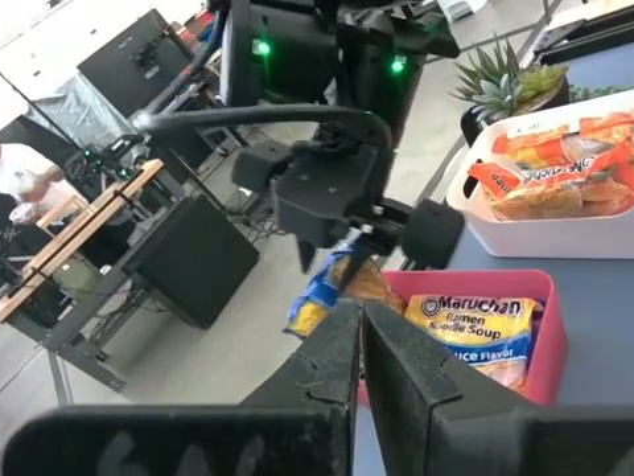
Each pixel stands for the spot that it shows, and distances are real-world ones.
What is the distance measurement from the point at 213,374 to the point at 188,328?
599mm

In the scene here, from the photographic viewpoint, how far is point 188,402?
214.2cm

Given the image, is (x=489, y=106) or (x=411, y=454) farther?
(x=489, y=106)

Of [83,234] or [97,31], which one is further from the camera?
[97,31]

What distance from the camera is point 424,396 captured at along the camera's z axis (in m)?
0.061

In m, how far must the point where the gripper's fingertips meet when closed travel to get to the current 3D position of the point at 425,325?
0.299

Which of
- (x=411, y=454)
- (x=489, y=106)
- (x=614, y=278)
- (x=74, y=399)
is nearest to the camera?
(x=411, y=454)

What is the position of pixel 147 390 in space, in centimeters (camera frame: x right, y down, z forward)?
(-98.0, 88.1, 245.8)

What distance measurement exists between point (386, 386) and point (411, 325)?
1.5 cm

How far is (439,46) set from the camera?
278 millimetres

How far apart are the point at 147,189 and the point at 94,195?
1.112 feet

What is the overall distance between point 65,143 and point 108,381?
1764mm

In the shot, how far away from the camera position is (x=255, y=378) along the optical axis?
1.965m

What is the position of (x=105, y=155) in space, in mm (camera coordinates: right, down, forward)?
(-1394, -543, 2817)

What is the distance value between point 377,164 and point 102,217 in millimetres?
2454

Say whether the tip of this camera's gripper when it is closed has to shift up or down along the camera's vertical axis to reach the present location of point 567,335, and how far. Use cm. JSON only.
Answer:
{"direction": "down", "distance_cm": 5.9}

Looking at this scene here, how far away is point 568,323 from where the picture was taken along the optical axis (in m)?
0.349

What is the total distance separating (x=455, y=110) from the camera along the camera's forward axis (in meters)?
2.623

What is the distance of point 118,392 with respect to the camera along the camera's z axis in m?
2.662

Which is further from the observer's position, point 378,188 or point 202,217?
point 202,217

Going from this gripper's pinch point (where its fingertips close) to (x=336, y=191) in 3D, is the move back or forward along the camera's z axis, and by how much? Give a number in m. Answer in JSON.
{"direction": "forward", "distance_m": 0.163}

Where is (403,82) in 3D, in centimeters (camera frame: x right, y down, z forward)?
(5.6, -10.0, 27.5)

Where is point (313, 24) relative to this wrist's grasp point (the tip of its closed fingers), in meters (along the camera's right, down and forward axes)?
(-0.013, -0.145, 0.142)

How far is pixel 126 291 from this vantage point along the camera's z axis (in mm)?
2927

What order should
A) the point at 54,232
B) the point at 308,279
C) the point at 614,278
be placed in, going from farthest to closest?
the point at 54,232 > the point at 308,279 > the point at 614,278

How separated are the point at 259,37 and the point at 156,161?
102.09 inches

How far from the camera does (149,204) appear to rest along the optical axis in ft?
10.176
